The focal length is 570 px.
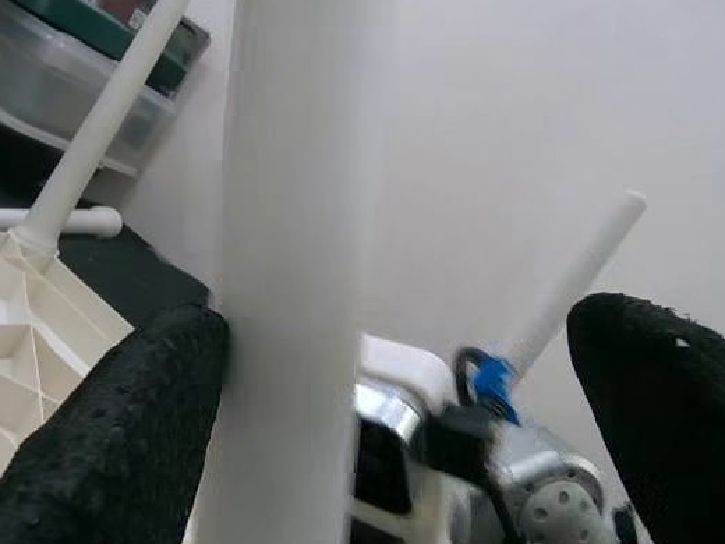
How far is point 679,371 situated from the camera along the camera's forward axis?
0.073 meters

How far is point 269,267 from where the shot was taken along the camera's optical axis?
99 mm

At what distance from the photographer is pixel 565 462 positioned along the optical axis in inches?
10.24

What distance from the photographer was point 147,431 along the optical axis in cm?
6.5

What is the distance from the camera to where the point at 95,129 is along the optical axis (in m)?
0.577

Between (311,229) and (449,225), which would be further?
(449,225)

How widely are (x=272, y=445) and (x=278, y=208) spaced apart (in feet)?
0.141

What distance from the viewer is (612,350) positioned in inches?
3.48

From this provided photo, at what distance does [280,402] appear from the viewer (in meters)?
0.101

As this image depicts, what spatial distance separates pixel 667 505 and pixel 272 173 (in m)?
0.078

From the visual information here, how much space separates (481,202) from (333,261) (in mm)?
696

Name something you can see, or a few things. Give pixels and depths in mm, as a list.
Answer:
- white leg [293,274]: 99 mm

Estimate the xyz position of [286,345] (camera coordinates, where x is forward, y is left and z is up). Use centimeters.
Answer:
(10.0, 1.4, -1.3)

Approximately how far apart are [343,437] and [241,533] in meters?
0.026

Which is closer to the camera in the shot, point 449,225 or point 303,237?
point 303,237

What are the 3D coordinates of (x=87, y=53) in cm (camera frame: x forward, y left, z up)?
(74.9, 37.1, 29.3)

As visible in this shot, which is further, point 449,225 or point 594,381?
point 449,225

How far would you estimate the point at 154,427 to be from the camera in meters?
0.067
